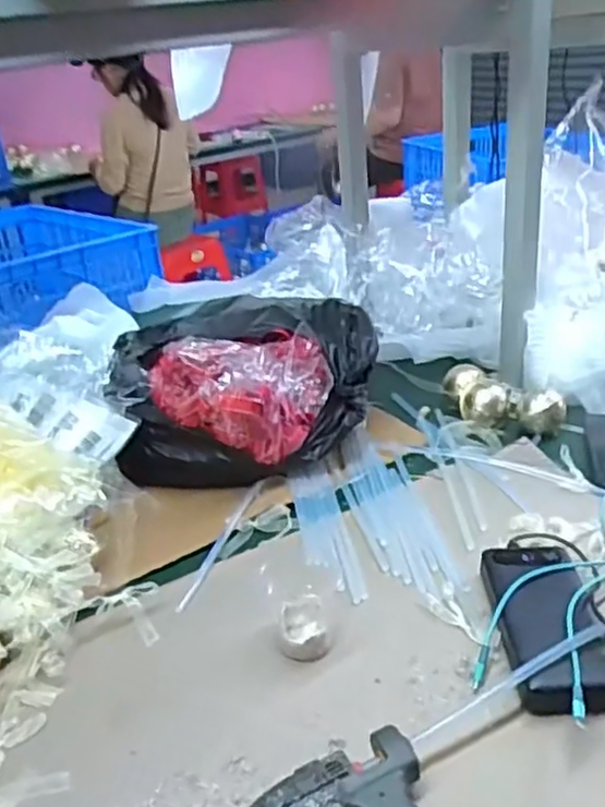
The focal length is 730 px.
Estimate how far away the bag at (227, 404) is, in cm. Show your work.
Edges: (109, 391), (367, 391)
True size ≈ 30.9 cm
Size in pixels = 367 - 109 = 258 px
Distance from the camera = focal length × true size / size in pixels = 730 × 30.9 / 258 = 87.4 cm
